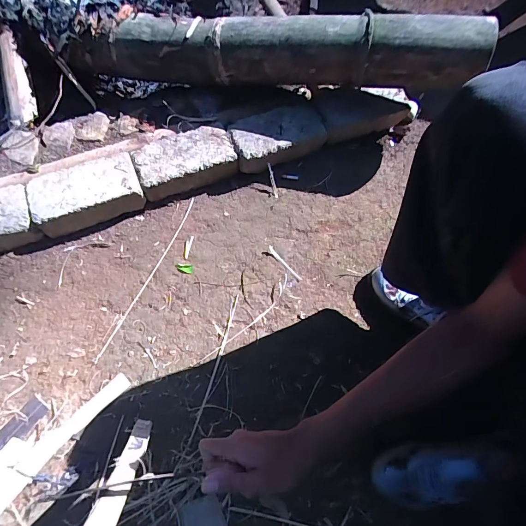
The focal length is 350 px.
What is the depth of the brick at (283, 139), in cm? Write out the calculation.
Endpoints: (236, 151), (322, 121)
Actual size ≈ 20.6 cm
Size in pixels = √((322 − 236)² + (151 − 121)²) = 91 px
Depth = focal length × actual size ÷ size in pixels = 350 × 20.6 ÷ 91 = 79.2 cm
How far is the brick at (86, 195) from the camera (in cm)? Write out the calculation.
Endpoints: (30, 213), (137, 177)
Actual size ≈ 23.4 cm
Size in pixels = √((137 − 30)² + (213 − 177)²) = 113 px
Depth = focal length × actual size ÷ size in pixels = 350 × 23.4 ÷ 113 = 72.5 cm
